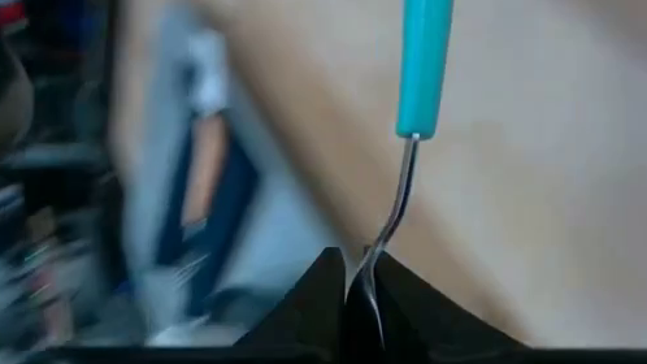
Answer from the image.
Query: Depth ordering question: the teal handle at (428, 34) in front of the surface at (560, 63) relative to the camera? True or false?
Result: true
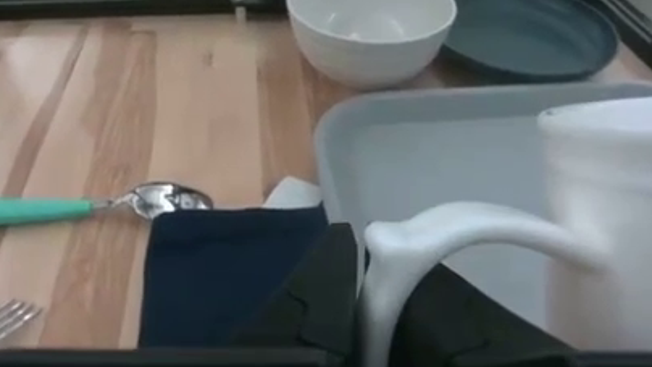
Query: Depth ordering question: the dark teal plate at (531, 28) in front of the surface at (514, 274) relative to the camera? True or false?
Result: false
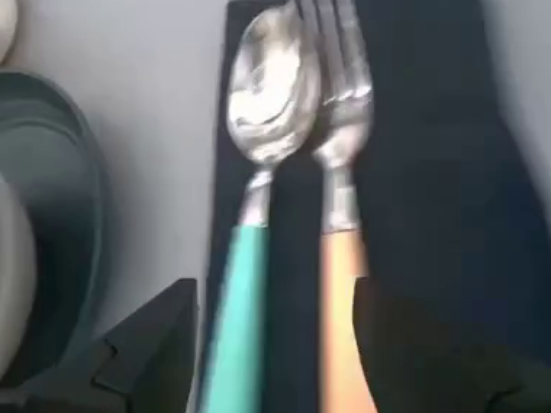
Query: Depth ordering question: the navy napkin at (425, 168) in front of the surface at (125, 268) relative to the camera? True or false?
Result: true
